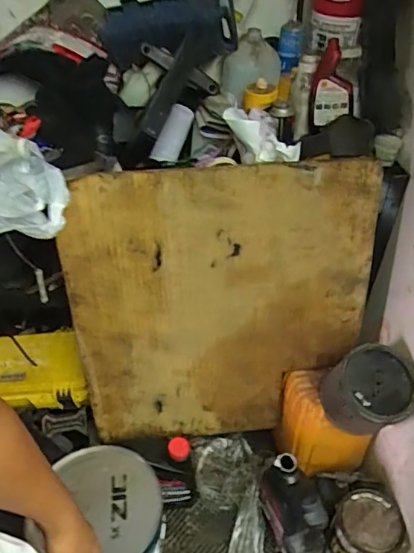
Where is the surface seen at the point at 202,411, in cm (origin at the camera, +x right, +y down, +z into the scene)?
(-1.3, 36.0, 134.0)

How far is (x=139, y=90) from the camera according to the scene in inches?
45.24

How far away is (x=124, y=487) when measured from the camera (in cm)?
111.5

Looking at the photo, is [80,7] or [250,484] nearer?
[80,7]

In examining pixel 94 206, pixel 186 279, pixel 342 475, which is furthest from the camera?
pixel 342 475

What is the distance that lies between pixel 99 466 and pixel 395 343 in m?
0.738

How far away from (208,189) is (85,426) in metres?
0.775

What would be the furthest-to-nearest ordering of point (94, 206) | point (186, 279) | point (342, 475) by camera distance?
point (342, 475), point (186, 279), point (94, 206)

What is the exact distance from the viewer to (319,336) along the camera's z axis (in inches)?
48.91

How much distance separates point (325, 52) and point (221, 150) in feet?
1.039

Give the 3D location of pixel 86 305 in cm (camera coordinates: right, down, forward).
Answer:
(-27.9, 6.6, 116.3)

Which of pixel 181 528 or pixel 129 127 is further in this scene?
pixel 181 528

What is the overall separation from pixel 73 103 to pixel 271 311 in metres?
0.670

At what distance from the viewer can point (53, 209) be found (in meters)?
0.924

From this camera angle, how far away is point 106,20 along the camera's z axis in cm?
122.1

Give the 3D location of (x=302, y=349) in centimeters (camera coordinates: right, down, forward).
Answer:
(24.1, 18.5, 125.6)

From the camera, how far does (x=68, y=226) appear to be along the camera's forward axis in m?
1.058

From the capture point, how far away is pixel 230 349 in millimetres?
1245

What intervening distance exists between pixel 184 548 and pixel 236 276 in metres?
0.783

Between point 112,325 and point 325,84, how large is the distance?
28.55 inches

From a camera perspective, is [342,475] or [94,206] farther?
[342,475]

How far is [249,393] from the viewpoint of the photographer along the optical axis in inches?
52.22

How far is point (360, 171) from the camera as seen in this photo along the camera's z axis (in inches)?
41.28
